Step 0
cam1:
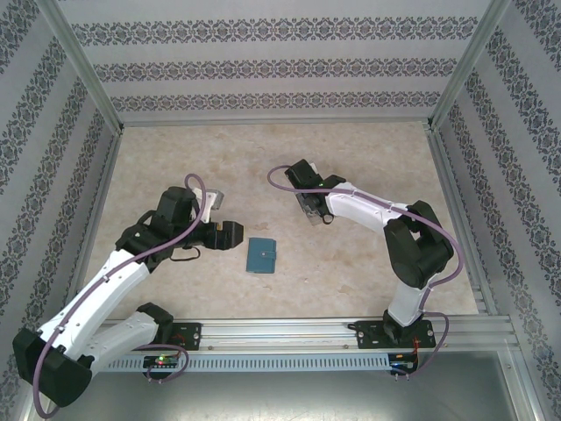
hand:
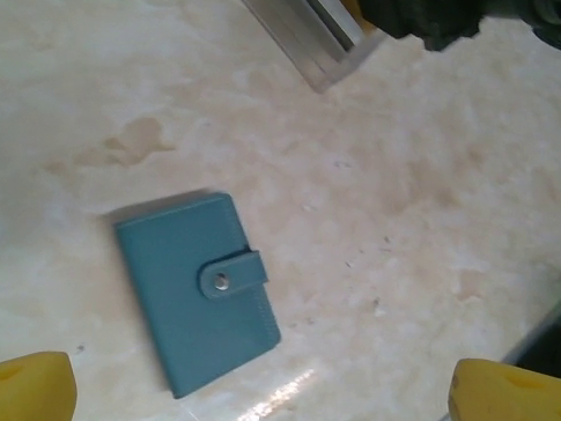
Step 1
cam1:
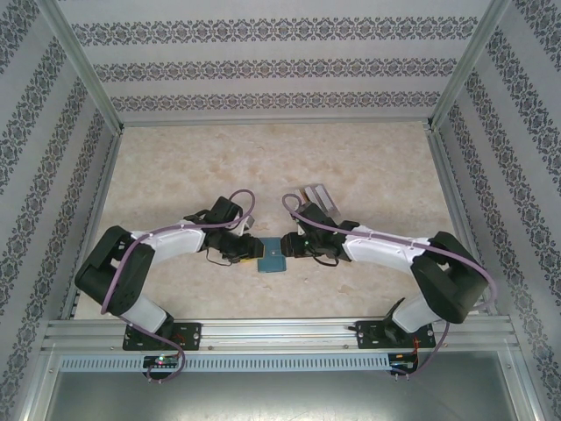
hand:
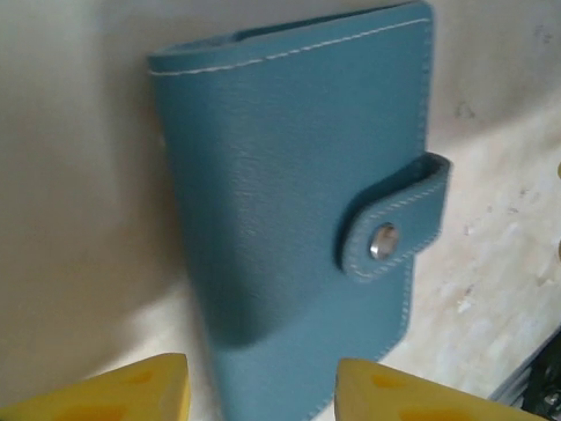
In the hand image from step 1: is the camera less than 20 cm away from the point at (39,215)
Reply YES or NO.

YES

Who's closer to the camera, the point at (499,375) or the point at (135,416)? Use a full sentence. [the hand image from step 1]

From the camera's viewpoint, the closer of the point at (499,375) and the point at (135,416) is the point at (135,416).

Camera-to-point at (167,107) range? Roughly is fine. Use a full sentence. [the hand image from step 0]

Relative to the camera, the point at (167,107) sits at a depth of 30 cm.

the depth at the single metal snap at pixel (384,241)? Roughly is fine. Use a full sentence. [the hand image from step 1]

The camera's distance to the single metal snap at pixel (384,241) comes out to 11 cm.

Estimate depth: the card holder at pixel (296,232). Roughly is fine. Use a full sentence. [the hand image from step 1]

The estimated depth of the card holder at pixel (296,232) from the camera is 10 cm.

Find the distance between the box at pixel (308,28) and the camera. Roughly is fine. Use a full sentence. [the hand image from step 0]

The estimated depth of the box at pixel (308,28) from the camera is 31 cm.

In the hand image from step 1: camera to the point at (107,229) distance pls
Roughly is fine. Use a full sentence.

Measured from the camera, the point at (107,229) is 9 cm away.

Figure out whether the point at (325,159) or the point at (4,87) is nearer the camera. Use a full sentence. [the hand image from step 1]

Looking at the point at (4,87) and the point at (325,159), the camera sits closer to the point at (4,87).

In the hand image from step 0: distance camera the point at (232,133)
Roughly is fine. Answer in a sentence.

The camera's distance to the point at (232,133) comes out to 32 cm.

